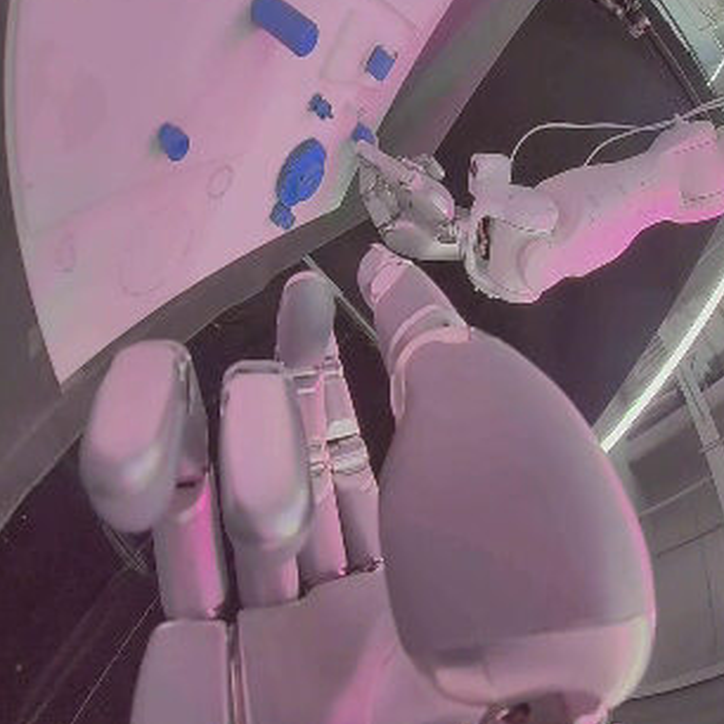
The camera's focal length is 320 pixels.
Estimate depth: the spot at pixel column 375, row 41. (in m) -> 0.234
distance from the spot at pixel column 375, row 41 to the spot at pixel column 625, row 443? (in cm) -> 302.0
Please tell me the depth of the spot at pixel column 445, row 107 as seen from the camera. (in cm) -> 54.1
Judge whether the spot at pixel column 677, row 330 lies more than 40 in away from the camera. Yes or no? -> yes
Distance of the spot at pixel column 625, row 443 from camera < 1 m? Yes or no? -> no
